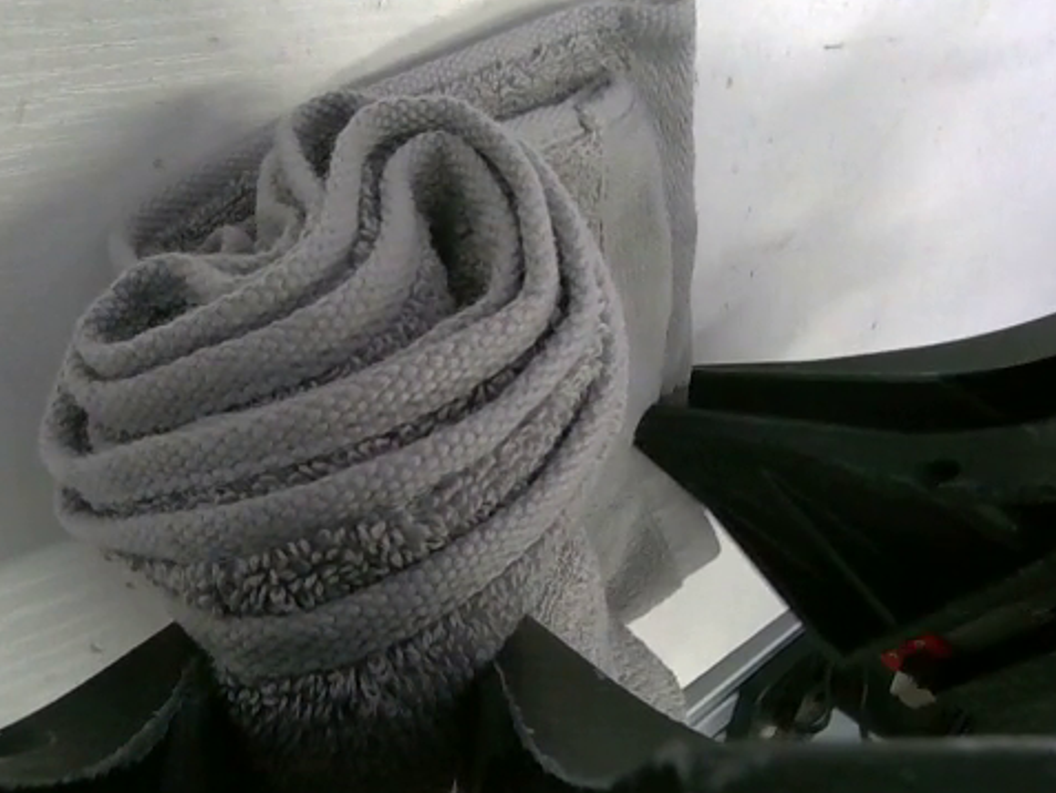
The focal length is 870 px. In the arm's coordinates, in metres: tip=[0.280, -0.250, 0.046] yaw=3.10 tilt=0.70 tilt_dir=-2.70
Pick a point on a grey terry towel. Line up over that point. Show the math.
Grey terry towel: pixel (370, 366)
Where the gripper would land: (270, 458)
Error right in the image ≈ -0.020 m, after correcting for the viewing angle (in raw pixels, the point is right of the landing spot)
Error up in the image ≈ 0.056 m
Image right, in the arm's axes = (cos(yaw), sin(yaw)) = (cos(3.10), sin(3.10)) = (-0.999, 0.042)
Image up, in the arm's axes = (-sin(yaw), cos(yaw)) = (-0.042, -0.999)
Move = error right * image right + error up * image up = -0.020 * (-0.999, 0.042) + 0.056 * (-0.042, -0.999) = (0.018, -0.057) m
Goal = tip + move = (0.280, -0.250) + (0.018, -0.057) = (0.298, -0.307) m
Distance to move = sqrt(0.018^2 + (-0.057)^2) = 0.060 m
Already lined up (within 0.02 m)? 0.060 >= 0.02, so no
